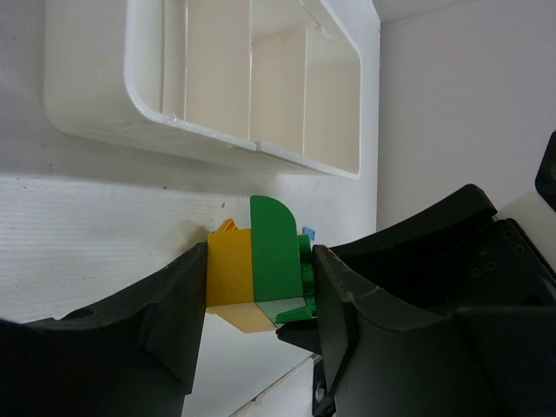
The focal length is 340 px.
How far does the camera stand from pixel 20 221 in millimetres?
176

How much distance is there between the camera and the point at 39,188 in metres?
0.18

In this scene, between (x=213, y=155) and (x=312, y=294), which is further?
(x=213, y=155)

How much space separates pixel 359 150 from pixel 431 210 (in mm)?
184

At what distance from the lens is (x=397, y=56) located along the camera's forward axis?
0.84 metres

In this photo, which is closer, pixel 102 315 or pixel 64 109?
pixel 102 315

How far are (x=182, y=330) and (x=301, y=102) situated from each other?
0.832ft

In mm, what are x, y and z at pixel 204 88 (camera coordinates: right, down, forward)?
(-56, -94, 254)

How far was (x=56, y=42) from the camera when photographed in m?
0.17

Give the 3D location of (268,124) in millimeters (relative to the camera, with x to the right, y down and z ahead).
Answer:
(-10, -85, 325)

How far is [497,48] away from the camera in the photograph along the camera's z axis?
734mm

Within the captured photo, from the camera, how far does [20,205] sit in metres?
0.18

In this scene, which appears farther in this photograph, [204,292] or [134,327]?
[204,292]

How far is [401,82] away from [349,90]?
54.9cm

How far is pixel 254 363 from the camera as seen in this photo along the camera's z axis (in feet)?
1.20

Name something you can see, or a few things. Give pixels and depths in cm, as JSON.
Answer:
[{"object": "round-topped green brick", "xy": [274, 248], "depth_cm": 14.1}, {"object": "yellow brick", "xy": [230, 278], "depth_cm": 13.8}]

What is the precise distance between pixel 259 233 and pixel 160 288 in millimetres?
59

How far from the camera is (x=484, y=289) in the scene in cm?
17.3
